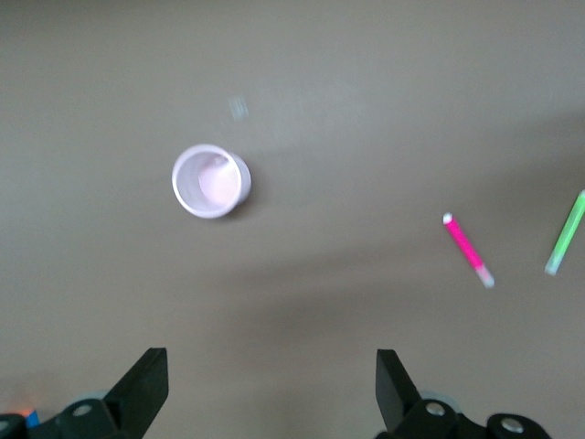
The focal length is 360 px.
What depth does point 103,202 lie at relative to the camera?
21.57 inches

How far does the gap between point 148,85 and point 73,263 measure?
0.305m

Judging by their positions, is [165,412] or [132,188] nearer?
[132,188]

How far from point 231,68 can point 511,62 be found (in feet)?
1.324

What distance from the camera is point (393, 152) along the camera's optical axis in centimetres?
52.7

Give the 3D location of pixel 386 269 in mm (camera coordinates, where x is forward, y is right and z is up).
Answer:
(554, 142, -72)

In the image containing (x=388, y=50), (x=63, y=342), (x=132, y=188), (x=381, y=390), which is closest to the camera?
(x=381, y=390)

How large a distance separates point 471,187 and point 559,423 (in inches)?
16.84

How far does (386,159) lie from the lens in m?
0.529

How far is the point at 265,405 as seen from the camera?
59.2 cm

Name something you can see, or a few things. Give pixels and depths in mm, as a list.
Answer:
- pink cup [211, 181]: 532 mm
- pink marker [469, 250]: 545 mm

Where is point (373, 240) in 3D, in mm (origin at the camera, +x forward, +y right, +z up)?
(548, 121, -27)

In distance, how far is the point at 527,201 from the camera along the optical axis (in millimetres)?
534

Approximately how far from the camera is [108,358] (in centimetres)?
58.7

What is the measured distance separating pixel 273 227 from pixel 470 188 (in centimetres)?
30.4

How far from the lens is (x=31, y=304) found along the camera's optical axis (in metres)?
0.575

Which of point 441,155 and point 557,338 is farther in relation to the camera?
point 557,338

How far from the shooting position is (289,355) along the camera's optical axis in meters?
0.578
